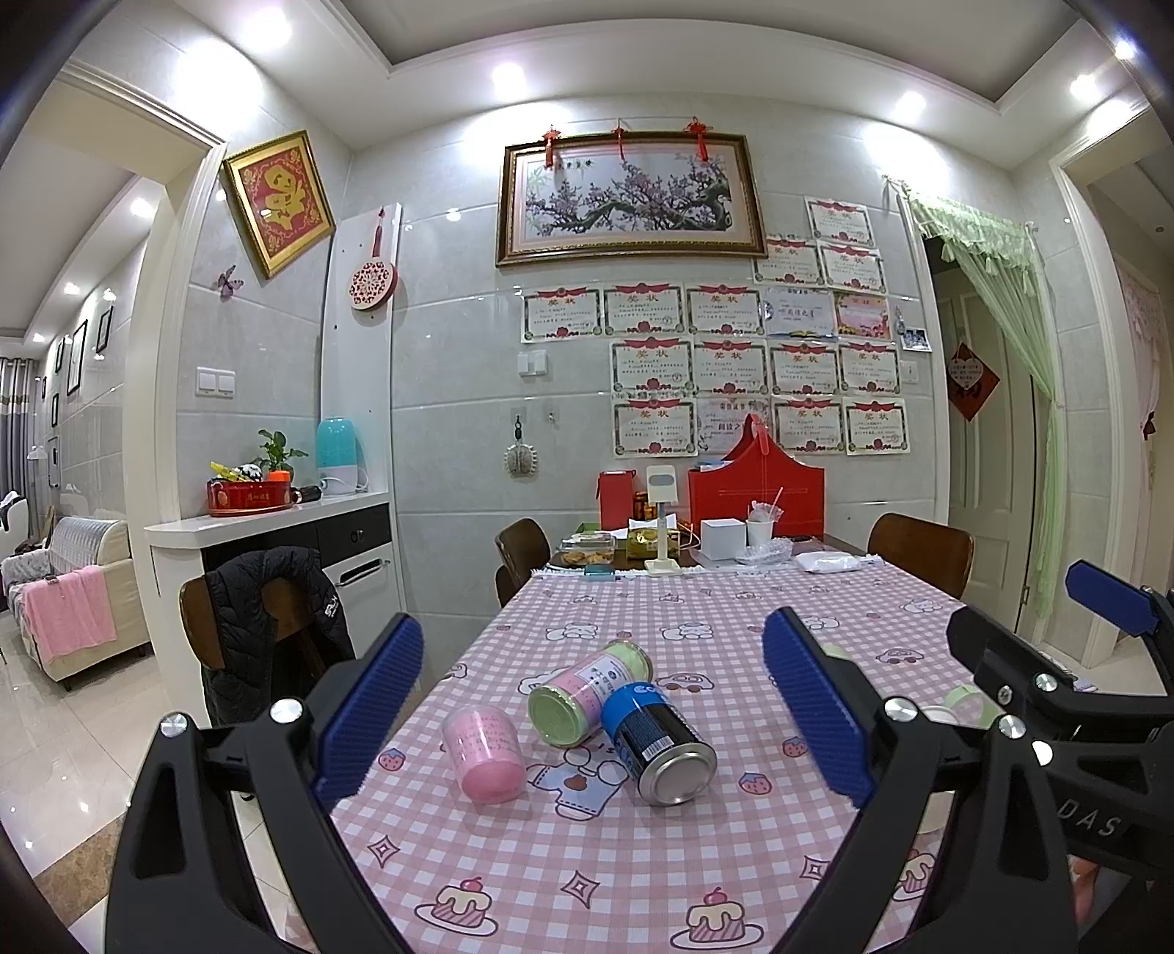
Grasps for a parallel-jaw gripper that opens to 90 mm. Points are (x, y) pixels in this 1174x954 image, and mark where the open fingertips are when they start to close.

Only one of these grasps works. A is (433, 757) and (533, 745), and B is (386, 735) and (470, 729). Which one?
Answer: A

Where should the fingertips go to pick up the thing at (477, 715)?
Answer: [[436, 759], [532, 748]]

